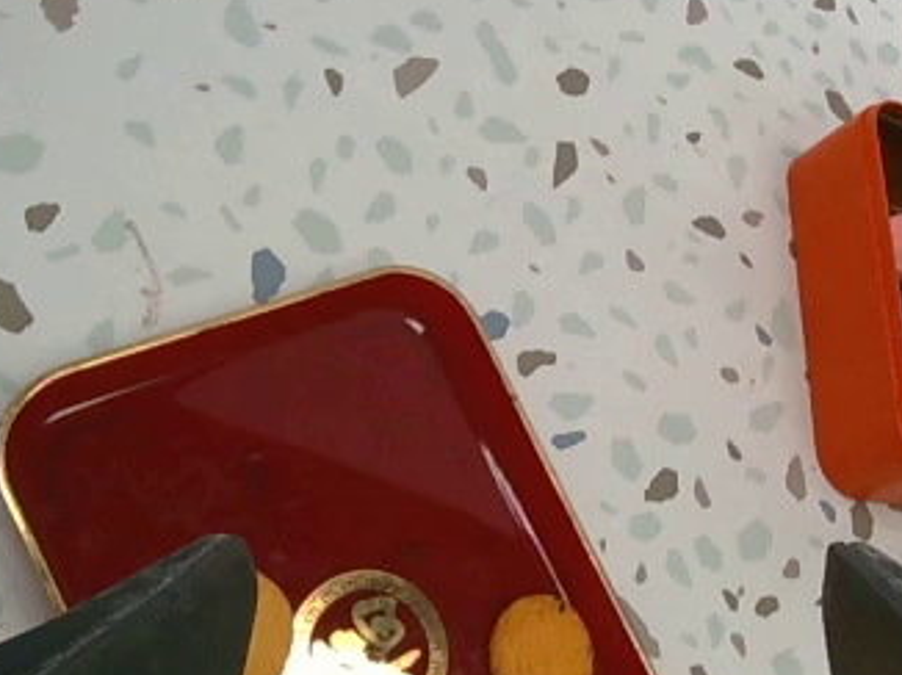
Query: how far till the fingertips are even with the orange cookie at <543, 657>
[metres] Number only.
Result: 0.102
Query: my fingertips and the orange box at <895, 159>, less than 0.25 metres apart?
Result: No
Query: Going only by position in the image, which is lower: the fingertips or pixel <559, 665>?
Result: Pixel <559, 665>
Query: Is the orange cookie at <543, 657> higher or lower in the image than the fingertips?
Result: Lower
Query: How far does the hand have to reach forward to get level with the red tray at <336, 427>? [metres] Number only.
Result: 0.161
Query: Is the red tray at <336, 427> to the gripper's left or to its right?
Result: left
